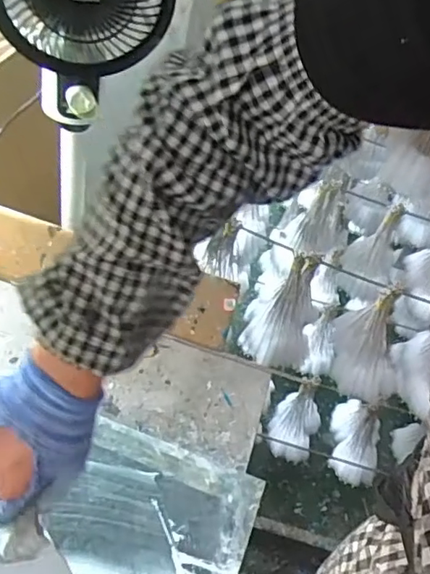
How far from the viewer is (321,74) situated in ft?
0.946

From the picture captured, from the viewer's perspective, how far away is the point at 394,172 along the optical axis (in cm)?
63.2

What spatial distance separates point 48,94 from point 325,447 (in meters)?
1.117

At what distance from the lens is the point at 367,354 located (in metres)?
0.948

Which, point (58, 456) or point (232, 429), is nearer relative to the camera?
point (58, 456)

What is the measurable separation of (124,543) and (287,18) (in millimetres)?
496

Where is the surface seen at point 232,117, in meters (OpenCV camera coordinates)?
(0.011, -0.102, 0.332)

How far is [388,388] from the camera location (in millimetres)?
945

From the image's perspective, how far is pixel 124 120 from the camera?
0.806 m

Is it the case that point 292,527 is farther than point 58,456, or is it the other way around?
point 292,527

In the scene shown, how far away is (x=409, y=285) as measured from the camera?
114.1 centimetres

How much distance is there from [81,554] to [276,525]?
0.784 meters

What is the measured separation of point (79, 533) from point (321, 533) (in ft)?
2.924

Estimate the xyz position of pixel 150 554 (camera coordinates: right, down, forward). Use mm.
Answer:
(-62, 262, 556)

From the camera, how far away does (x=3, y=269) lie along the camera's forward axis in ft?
2.515

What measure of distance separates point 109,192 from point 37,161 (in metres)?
0.564

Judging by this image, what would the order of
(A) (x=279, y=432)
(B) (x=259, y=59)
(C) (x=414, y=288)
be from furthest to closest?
1. (A) (x=279, y=432)
2. (C) (x=414, y=288)
3. (B) (x=259, y=59)

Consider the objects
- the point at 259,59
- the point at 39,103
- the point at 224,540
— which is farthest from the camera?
the point at 39,103

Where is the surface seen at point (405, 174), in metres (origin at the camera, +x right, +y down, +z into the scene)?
(0.226, -0.133, 0.633)

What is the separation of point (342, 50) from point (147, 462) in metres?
0.493

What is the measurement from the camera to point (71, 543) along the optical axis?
0.552 m

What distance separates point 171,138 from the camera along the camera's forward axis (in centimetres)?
35.7
